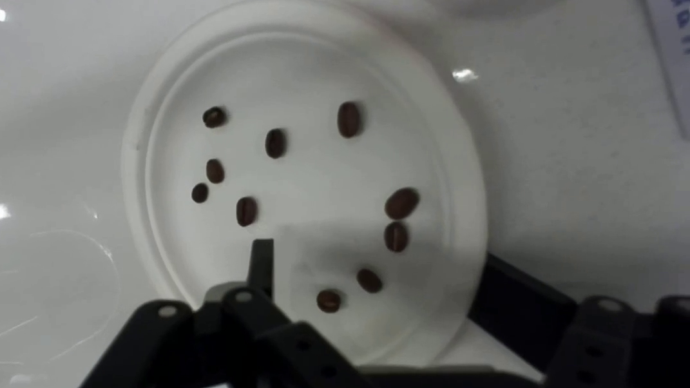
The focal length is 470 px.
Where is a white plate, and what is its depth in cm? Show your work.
Location: (281, 57)
Edge pixels: (133, 109), (486, 231)
Apparent size = sqrt((486 - 133)**2 + (231 - 109)**2) = 373 px
True size ~ 14.3 cm
Depth = focal length * true size / apparent size = 470 * 14.3 / 373 = 18.0 cm
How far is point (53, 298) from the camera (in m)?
0.288
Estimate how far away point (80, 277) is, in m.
0.269
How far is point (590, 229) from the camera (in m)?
0.138
